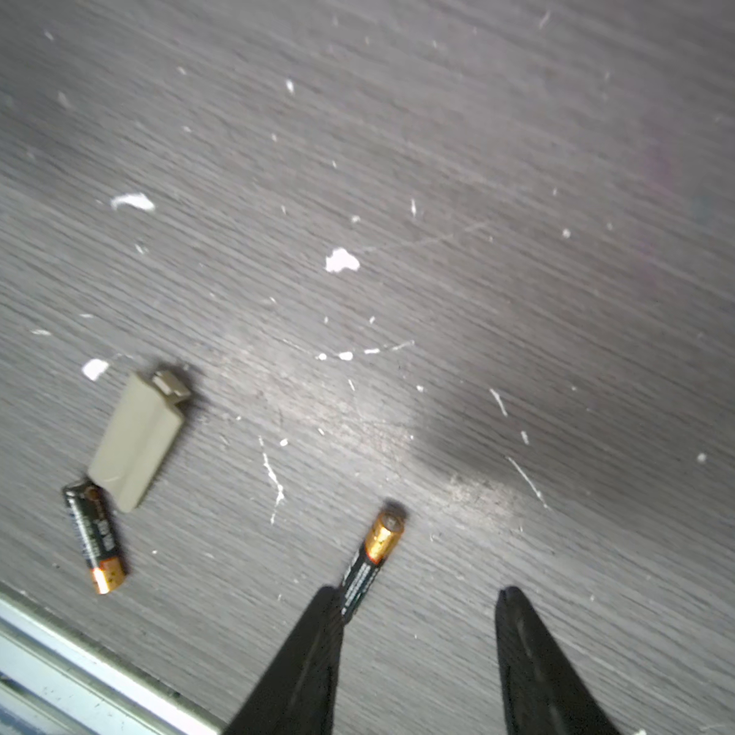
Q: How far left or right should I steer the arm to line up with the small beige plastic battery cover at pixel (136, 438)? Use cm. Round it. Format: JSON Positive means right.
A: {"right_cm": -10}
Q: Is the small beige plastic battery cover at pixel (136, 438) beyond where the jaws end up after a 5 centimetres advance along their pointing direction? Format: JSON
A: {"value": true}
